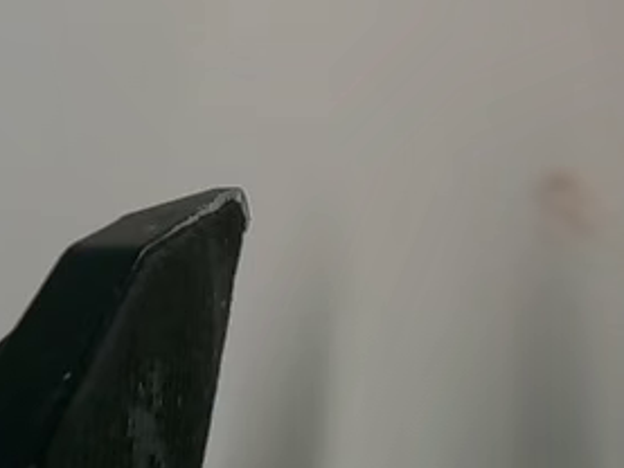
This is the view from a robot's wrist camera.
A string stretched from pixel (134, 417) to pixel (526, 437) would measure 85 millimetres.
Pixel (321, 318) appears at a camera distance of 151 millimetres.
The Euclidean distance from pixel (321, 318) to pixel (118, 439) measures 81 millimetres.
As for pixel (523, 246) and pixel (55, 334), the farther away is pixel (523, 246).
